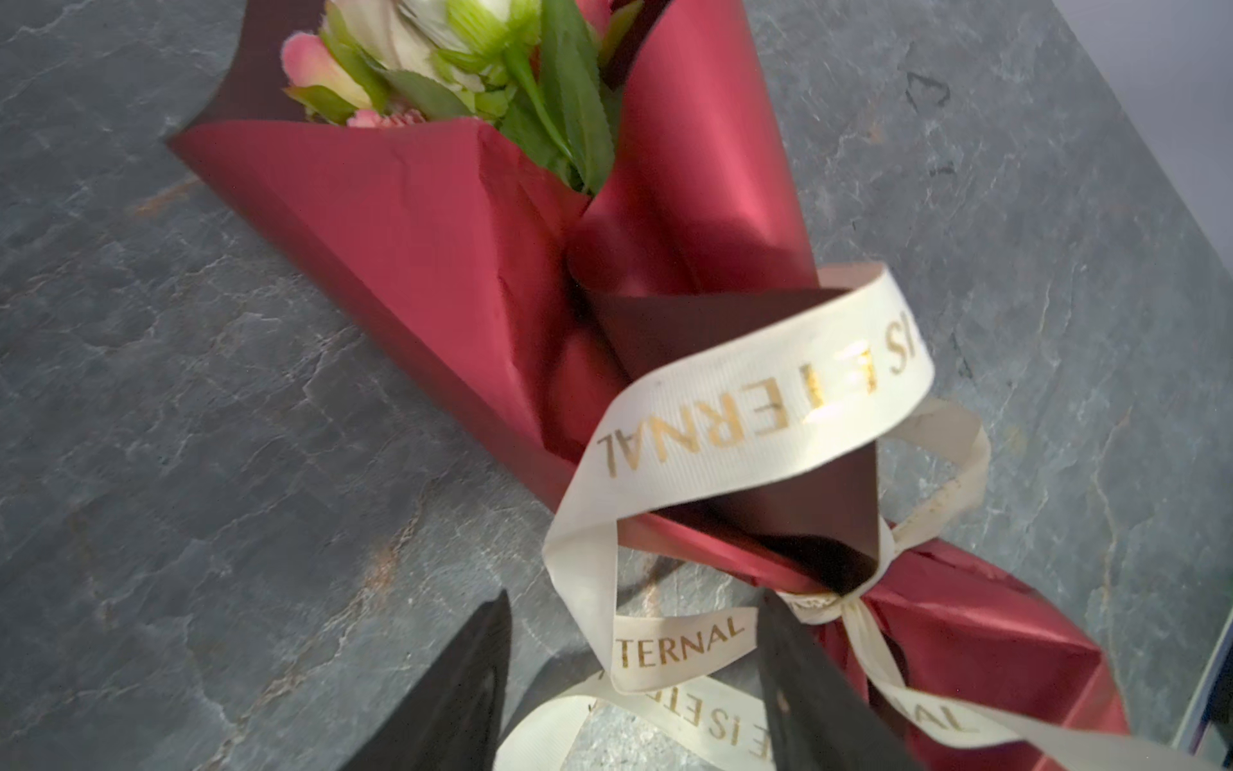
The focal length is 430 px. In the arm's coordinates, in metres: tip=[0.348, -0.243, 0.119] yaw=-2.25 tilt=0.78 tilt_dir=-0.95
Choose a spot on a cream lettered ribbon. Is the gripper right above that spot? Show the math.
Cream lettered ribbon: pixel (747, 413)
Spot straight below the gripper: (576, 586)
Error right in the picture ≈ 0.016 m
Error up in the picture ≈ 0.039 m
Picture right, in the arm's axes = (cos(yaw), sin(yaw)) = (cos(-2.25), sin(-2.25)) = (-0.628, -0.778)
Picture up, in the arm's axes = (-sin(yaw), cos(yaw)) = (0.778, -0.628)
Move = error right · picture right + error up · picture up = 0.016 · (-0.628, -0.778) + 0.039 · (0.778, -0.628) = (0.020, -0.037) m
Target = tip + move = (0.348, -0.243) + (0.020, -0.037) = (0.368, -0.280) m
Length of the move = √(0.020² + (-0.037)²) = 0.042 m
Lined up (within 0.02 m)? 0.042 ≥ 0.02, so no
